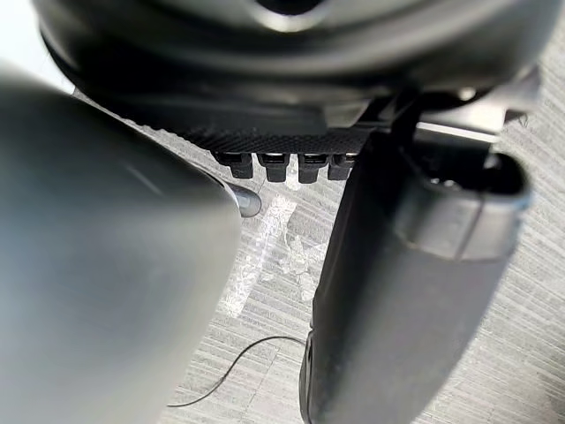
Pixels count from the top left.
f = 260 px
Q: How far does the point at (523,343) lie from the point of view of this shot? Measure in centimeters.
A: 82.3 cm
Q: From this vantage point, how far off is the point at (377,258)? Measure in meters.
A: 0.045 m
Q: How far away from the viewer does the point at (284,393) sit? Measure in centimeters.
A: 72.2 cm
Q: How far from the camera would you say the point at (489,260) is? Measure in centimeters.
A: 4.1 cm
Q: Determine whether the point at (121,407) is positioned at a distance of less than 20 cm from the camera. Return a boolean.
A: True
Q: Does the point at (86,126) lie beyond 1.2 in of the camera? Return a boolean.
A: True
